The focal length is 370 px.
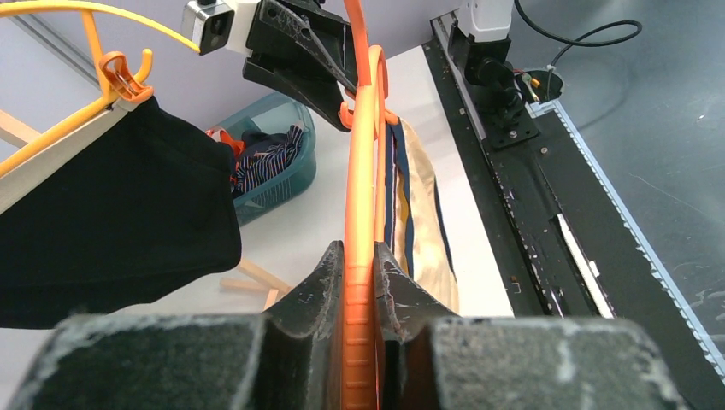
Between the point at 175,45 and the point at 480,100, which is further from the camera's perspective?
the point at 175,45

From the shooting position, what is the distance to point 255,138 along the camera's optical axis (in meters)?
0.776

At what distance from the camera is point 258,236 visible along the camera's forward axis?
0.689 meters

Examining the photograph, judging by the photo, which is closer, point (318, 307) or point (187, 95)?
point (318, 307)

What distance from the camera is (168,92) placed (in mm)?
894

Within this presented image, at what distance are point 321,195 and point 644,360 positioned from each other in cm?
65.5

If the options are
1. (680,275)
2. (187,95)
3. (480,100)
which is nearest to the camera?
(680,275)

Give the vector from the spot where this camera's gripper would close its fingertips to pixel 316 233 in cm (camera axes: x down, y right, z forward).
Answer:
(2.9, -8.1, 48.7)

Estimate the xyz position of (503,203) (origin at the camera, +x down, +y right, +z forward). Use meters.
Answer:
(-0.004, 0.202, 0.533)

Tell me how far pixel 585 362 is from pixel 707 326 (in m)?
0.477

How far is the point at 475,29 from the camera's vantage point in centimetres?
48.1

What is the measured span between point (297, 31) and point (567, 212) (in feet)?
1.298

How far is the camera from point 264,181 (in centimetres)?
64.0

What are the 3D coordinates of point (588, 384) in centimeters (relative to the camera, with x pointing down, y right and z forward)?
(1.5, 1.9, 3.1)

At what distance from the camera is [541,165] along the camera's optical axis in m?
0.529

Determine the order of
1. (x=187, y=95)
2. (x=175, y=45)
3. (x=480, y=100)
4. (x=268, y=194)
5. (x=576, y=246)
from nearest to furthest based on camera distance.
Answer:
(x=576, y=246) < (x=480, y=100) < (x=268, y=194) < (x=175, y=45) < (x=187, y=95)

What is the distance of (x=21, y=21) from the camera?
27.83 inches

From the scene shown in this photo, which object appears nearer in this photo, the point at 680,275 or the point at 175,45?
the point at 680,275

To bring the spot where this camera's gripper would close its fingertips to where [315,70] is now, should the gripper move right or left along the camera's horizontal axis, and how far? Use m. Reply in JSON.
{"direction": "left", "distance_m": 0.047}

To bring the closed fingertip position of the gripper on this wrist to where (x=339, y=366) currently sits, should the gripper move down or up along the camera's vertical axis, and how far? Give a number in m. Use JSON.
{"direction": "down", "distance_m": 0.025}

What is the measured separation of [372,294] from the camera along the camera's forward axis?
0.116m

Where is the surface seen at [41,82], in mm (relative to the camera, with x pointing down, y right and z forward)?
(-243, -633, 714)

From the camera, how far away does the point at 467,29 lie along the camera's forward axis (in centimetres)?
49.7

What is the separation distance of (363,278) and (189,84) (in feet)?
3.053

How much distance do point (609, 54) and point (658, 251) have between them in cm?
34.8

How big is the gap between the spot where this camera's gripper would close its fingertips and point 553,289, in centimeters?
37.9

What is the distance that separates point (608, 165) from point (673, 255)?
0.140 m
